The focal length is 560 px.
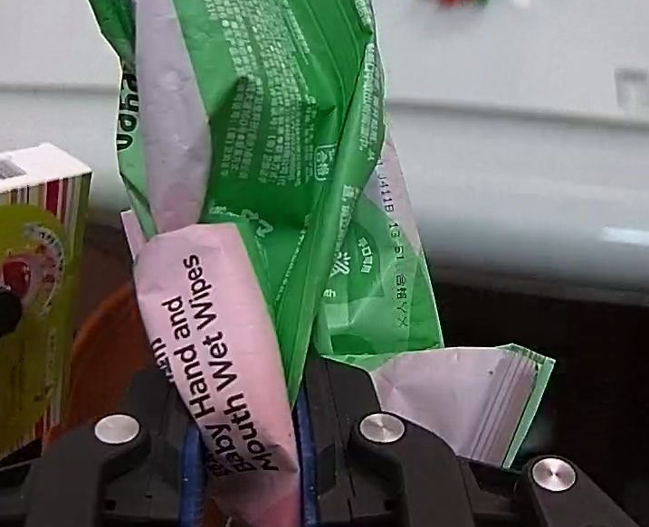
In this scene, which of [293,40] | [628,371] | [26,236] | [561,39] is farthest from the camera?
[628,371]

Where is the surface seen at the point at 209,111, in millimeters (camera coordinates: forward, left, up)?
(85, 18, 24)

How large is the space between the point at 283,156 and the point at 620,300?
0.183 m

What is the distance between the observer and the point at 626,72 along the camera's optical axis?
229 mm

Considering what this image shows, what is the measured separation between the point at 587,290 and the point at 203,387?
182mm

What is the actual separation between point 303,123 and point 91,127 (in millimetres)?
236

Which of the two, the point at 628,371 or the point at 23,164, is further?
the point at 628,371

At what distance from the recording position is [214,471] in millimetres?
86

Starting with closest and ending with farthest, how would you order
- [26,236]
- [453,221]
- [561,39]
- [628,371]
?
1. [26,236]
2. [453,221]
3. [561,39]
4. [628,371]

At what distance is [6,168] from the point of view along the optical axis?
6.80 inches

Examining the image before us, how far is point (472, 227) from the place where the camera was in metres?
0.217

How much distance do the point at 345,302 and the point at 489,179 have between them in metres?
0.126

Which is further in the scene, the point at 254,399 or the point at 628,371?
the point at 628,371

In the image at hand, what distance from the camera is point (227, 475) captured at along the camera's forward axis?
0.086m

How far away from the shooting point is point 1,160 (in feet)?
0.579

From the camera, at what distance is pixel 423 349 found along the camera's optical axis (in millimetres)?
125

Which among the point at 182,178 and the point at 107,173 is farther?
the point at 107,173

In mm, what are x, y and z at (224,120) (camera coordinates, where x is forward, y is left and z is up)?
(87, 16, 23)

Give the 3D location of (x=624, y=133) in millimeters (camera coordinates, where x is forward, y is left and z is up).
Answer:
(219, -136, 53)

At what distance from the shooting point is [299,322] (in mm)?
95

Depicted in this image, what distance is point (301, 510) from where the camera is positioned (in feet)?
0.264

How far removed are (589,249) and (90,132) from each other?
26.0cm
